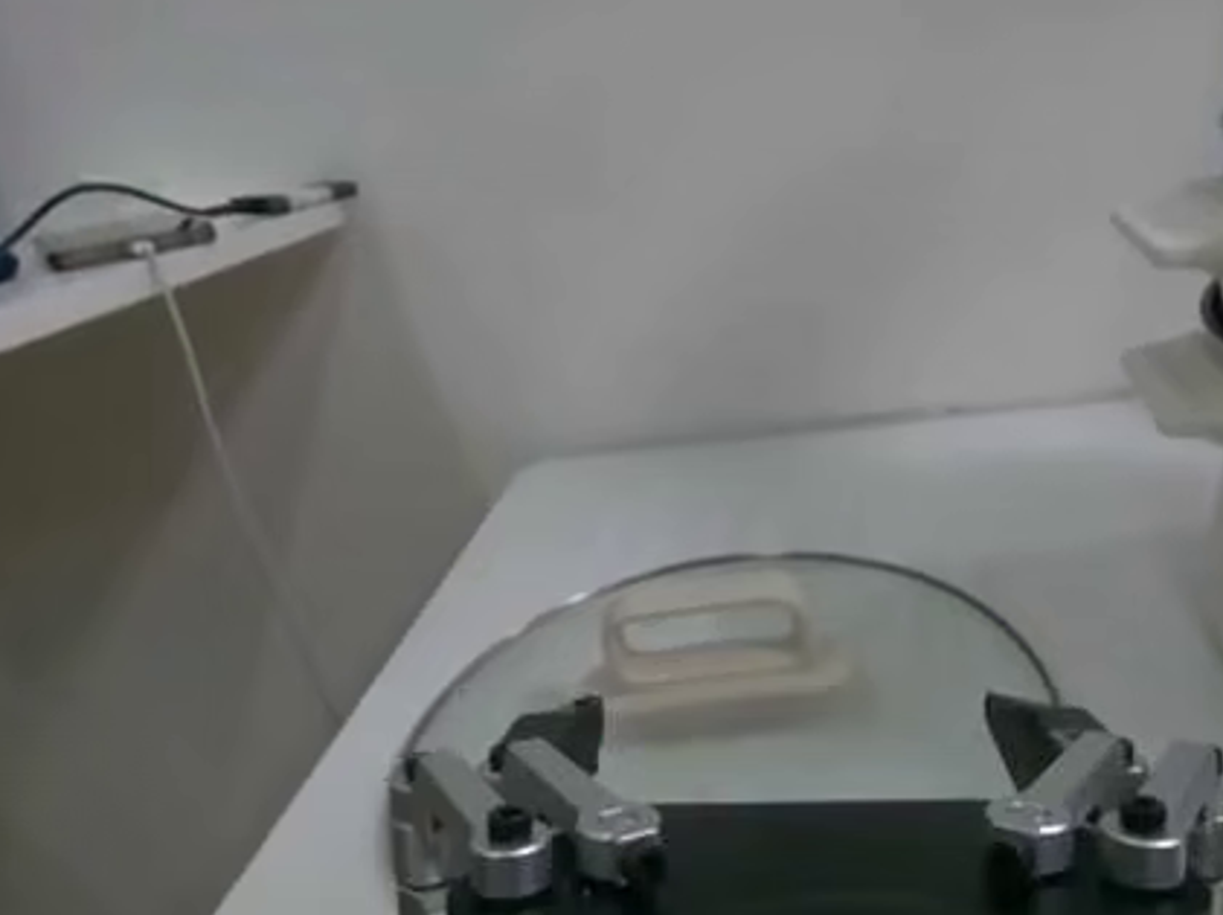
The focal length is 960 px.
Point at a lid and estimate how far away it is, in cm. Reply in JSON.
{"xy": [791, 675], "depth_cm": 39.7}
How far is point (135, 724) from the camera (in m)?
0.902
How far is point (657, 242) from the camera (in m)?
0.678
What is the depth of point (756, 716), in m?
0.422
